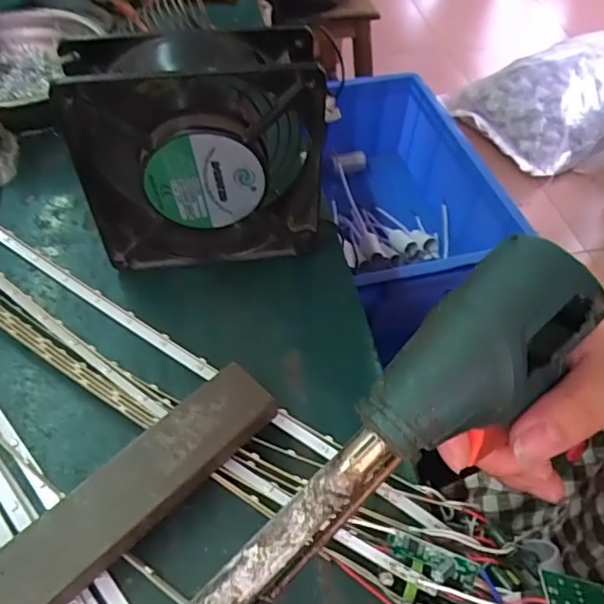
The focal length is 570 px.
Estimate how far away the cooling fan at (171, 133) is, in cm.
29.6
